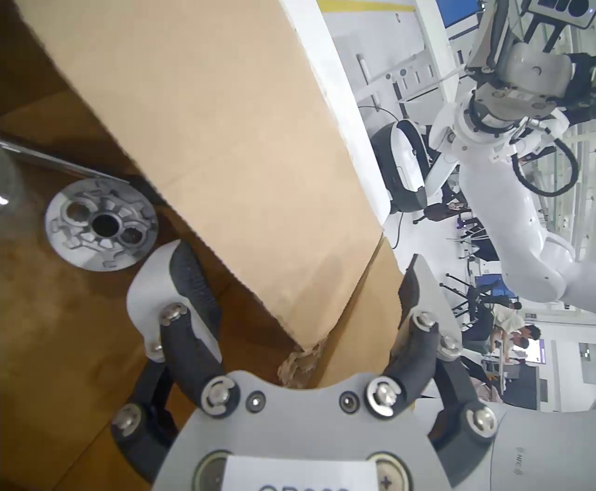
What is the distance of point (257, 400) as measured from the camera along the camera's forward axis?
0.059 metres

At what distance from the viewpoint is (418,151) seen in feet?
5.636

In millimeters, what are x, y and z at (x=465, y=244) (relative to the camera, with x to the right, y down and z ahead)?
(3142, -27, 4221)

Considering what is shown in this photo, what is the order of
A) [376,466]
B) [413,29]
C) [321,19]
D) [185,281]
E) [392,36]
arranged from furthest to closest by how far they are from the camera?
[413,29] → [392,36] → [321,19] → [185,281] → [376,466]

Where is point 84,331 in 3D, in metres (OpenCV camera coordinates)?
(-0.164, 0.064, 0.157)

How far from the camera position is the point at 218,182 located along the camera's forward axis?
90 mm

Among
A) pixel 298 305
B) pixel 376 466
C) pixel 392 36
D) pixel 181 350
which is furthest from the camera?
pixel 392 36

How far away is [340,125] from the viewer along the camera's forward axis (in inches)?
17.69

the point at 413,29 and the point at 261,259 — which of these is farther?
the point at 413,29

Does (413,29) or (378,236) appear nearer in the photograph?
(378,236)

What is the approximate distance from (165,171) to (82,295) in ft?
0.516

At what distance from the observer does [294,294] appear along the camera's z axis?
0.117 m

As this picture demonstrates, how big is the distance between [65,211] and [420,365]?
0.187 meters

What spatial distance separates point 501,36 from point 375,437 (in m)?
0.268

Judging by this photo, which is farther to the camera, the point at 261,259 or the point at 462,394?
the point at 261,259

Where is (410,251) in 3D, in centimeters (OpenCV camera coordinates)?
(119.8, 6.7, 246.0)

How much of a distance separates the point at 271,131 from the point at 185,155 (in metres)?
0.047

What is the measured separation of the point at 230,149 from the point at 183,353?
0.079 metres

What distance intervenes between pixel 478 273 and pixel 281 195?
534.7cm

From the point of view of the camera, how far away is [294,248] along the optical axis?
0.387 ft

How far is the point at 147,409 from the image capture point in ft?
0.210

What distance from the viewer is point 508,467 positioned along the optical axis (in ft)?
0.740

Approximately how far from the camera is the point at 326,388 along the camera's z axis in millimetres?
59
